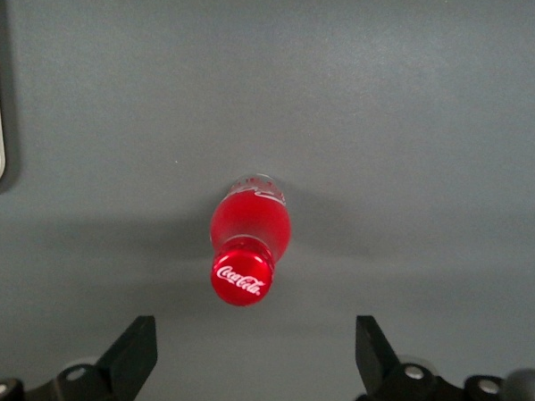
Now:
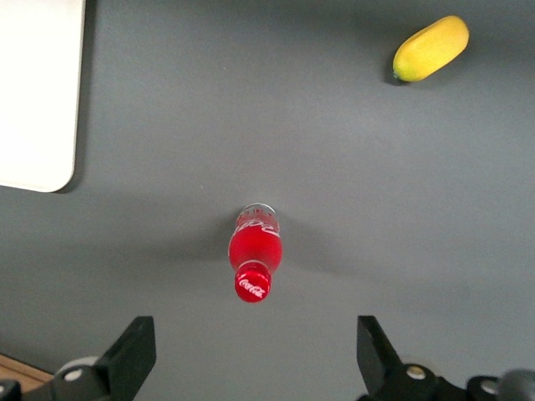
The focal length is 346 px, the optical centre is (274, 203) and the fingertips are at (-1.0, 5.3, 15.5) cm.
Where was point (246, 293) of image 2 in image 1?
[231, 289]
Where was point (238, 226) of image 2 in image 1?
[224, 198]
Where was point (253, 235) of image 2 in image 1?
[242, 201]
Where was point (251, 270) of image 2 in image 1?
[237, 248]
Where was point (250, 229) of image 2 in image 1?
[239, 195]
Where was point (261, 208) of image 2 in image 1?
[257, 177]
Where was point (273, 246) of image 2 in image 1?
[274, 215]
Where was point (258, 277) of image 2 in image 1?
[250, 260]
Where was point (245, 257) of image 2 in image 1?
[230, 231]
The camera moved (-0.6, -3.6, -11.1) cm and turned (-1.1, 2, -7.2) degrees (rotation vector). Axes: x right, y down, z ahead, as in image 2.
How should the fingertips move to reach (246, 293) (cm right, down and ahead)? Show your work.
Same point in image 1: (231, 289)
Lens distortion: small
Without the rotation = (231, 289) rotated by (1.1, -2, 7.2) degrees = (209, 276)
Shift in x = 209 − 246 = -37 px
Pixels from centre = 209 − 274 = -65 px
Depth = (focal length × move right − pixels from centre × move ahead) / shift = (346 × (-0.6) − (-65) × (-11.1)) / (-37) = (-207.6 − 721.5) / (-37) = -929.1 / (-37) = 25.1 cm
Right of the camera = (x − centre x) × depth / focal length = (246 − 274) × 25.1 / 346 = -2.0 cm
Down from the camera = (y − centre y) × depth / focal length = (293 − 203) × 25.1 / 346 = 6.5 cm
From the fingertips = (right, down, depth) − fingertips = (-2.0, 6.5, 25.1) − (-1.0, 5.3, 15.5) = (-1.0, 1.2, 9.6) cm
If I closed now, would that point be between the fingertips? no
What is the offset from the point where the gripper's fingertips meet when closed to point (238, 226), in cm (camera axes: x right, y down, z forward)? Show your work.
Same point in image 1: (224, 198)
Lens distortion: small
Without the rotation = (224, 198) rotated by (1.1, -2, 7.2) degrees = (213, 184)
Shift in y = 184 − 226 = -42 px
Pixels from centre = 184 − 203 = -19 px
Depth = (focal length × move down − pixels from centre × move ahead) / shift = (346 × (-3.6) − (-19) × (-11.1)) / (-42) = (-1245.6 − 210.9) / (-42) = -1456.5 / (-42) = 34.7 cm
Right of the camera = (x − centre x) × depth / focal length = (238 − 274) × 34.7 / 346 = -3.6 cm
Down from the camera = (y − centre y) × depth / focal length = (226 − 203) × 34.7 / 346 = 2.3 cm
From the fingertips = (right, down, depth) − fingertips = (-3.6, 2.3, 34.7) − (-1.0, 5.3, 15.5) = (-2.6, -3.0, 19.2) cm
If I closed now, would that point be between the fingertips? no
